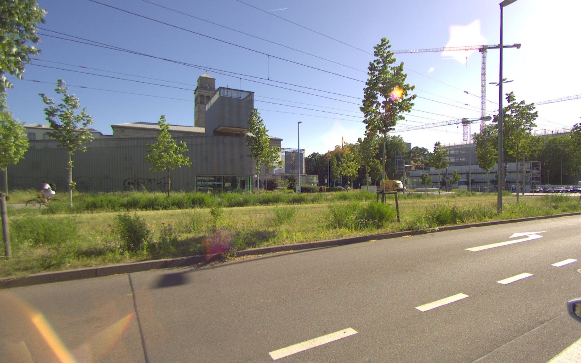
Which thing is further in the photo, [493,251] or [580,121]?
[580,121]

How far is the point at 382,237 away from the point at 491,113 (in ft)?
40.0

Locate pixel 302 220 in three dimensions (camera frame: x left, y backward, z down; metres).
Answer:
(-0.33, -10.14, 1.19)

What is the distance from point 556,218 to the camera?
11888 mm

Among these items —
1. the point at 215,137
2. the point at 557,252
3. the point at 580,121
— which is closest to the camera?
the point at 557,252

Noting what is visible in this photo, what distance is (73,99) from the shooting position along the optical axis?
14173 millimetres

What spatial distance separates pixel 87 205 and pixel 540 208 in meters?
20.3

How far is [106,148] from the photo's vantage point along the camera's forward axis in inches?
1270

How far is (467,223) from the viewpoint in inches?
388

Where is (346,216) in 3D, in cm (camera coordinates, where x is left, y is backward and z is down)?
(-165, -922, 98)

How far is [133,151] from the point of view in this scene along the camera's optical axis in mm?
33491

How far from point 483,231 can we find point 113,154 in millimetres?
35038

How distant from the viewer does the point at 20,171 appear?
95.3 ft

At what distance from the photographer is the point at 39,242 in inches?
247

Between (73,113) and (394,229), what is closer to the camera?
(394,229)

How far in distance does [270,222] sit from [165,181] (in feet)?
96.5

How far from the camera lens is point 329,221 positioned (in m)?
9.40

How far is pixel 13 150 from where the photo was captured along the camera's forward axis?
24.0 metres

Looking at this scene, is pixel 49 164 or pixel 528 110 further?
pixel 49 164

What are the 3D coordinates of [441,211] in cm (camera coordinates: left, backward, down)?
(-502, -1006, 91)

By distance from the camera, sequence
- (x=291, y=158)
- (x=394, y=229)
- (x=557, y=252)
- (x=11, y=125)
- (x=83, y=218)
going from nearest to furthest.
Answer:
1. (x=557, y=252)
2. (x=394, y=229)
3. (x=83, y=218)
4. (x=11, y=125)
5. (x=291, y=158)

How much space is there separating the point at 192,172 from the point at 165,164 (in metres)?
3.18

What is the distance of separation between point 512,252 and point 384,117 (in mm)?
5594
